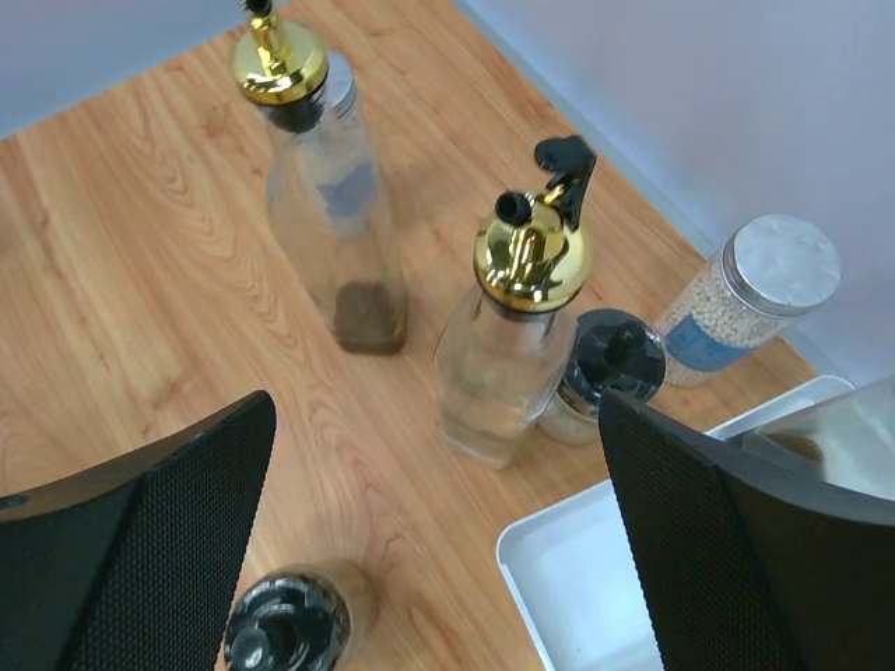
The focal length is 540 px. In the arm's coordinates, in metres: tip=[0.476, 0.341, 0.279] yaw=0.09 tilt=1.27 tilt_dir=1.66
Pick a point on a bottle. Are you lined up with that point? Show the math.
Bottle: pixel (327, 203)
Spot straight below the gripper: (440, 505)
Offset right in the image: about -0.050 m
Offset up in the image: about 0.110 m
Image right, in the arm's axes = (cos(yaw), sin(yaw)) = (cos(0.09), sin(0.09)) = (0.996, 0.090)
Image up, in the arm's axes = (-sin(yaw), cos(yaw)) = (-0.090, 0.996)
Move = offset right * image right + offset up * image up = -0.050 * (0.996, 0.090) + 0.110 * (-0.090, 0.996) = (-0.060, 0.105) m
Target = tip + move = (0.476, 0.341) + (-0.060, 0.105) = (0.416, 0.446) m
Length of the move = sqrt((-0.060)^2 + 0.105^2) = 0.121 m
Lined up (within 0.02 m)? 0.121 >= 0.02, so no
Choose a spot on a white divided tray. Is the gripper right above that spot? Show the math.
White divided tray: pixel (564, 558)
Spot straight below the gripper: (440, 505)
Offset right in the image: about 0.084 m
Offset up in the image: about -0.036 m
Image right, in the arm's axes = (cos(yaw), sin(yaw)) = (cos(0.09), sin(0.09)) = (0.996, 0.090)
Image up, in the arm's axes = (-sin(yaw), cos(yaw)) = (-0.090, 0.996)
Move = offset right * image right + offset up * image up = 0.084 * (0.996, 0.090) + (-0.036) * (-0.090, 0.996) = (0.087, -0.028) m
Target = tip + move = (0.476, 0.341) + (0.087, -0.028) = (0.563, 0.313) m
Length of the move = sqrt(0.087^2 + (-0.028)^2) = 0.091 m
Lined up (within 0.02 m)? 0.091 >= 0.02, so no
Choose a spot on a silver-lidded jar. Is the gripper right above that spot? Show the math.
Silver-lidded jar: pixel (775, 271)
Spot straight below the gripper: (440, 505)
Offset right in the image: about 0.176 m
Offset up in the image: about 0.100 m
Image right, in the arm's axes = (cos(yaw), sin(yaw)) = (cos(0.09), sin(0.09)) = (0.996, 0.090)
Image up, in the arm's axes = (-sin(yaw), cos(yaw)) = (-0.090, 0.996)
Move = offset right * image right + offset up * image up = 0.176 * (0.996, 0.090) + 0.100 * (-0.090, 0.996) = (0.166, 0.115) m
Target = tip + move = (0.476, 0.341) + (0.166, 0.115) = (0.642, 0.456) m
Length of the move = sqrt(0.166^2 + 0.115^2) = 0.202 m
Lined up (within 0.02 m)? 0.202 >= 0.02, so no
